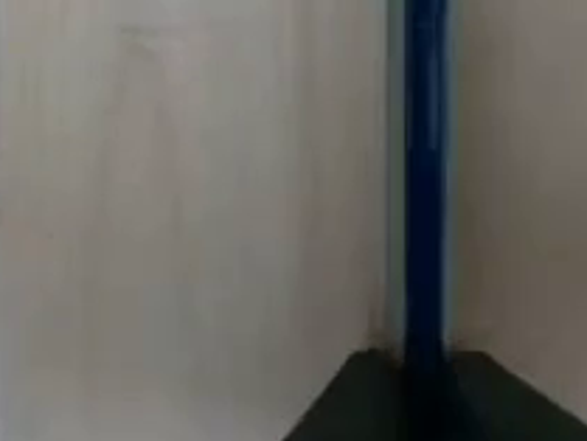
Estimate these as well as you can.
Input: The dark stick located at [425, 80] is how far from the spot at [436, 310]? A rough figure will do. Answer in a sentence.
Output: distance from the spot at [436, 310] to the dark stick located at [425, 80] is roughly 24 mm
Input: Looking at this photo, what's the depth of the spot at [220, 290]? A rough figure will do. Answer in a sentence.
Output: The spot at [220, 290] sits 98 mm from the camera.
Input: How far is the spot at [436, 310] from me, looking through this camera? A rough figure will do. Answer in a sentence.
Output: Relative to the camera, the spot at [436, 310] sits at a depth of 97 mm.
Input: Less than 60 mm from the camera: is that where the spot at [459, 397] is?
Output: No.
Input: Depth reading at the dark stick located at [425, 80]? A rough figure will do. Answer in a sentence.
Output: Looking through the camera, the dark stick located at [425, 80] is about 91 mm away.
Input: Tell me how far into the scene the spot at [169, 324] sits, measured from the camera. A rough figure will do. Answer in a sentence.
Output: Looking through the camera, the spot at [169, 324] is about 99 mm away.
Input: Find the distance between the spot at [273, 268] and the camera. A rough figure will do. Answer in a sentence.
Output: The scene depth at the spot at [273, 268] is 97 mm.
